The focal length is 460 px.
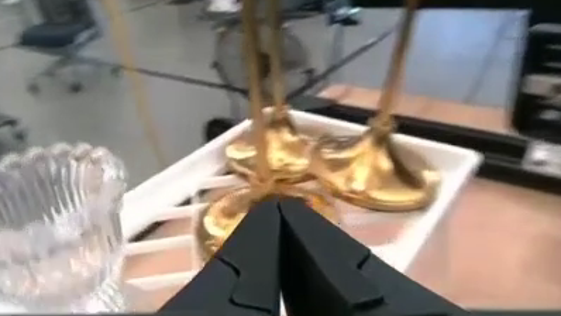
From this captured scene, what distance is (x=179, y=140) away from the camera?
7.977ft

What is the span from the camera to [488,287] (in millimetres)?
377

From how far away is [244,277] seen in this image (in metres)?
0.067

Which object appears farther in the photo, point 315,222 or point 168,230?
point 168,230

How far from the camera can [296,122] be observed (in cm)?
29.8

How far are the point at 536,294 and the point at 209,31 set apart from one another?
14.064 feet

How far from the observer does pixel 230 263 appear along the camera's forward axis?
71 mm

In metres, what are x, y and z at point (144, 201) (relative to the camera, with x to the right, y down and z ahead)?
(-0.071, 0.022, 0.233)

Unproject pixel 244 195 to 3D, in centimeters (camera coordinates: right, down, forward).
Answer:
(-1.8, 1.8, 22.0)

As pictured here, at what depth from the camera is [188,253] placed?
0.205 m

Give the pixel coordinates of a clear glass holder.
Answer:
[44, 220]

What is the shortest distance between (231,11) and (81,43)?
1722 millimetres

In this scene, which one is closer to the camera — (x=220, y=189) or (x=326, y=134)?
(x=220, y=189)

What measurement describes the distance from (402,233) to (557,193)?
34.3 centimetres

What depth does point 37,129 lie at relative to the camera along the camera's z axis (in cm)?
265.3

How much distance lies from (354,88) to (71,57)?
3135mm

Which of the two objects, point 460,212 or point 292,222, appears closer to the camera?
point 292,222

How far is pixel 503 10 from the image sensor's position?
0.767m
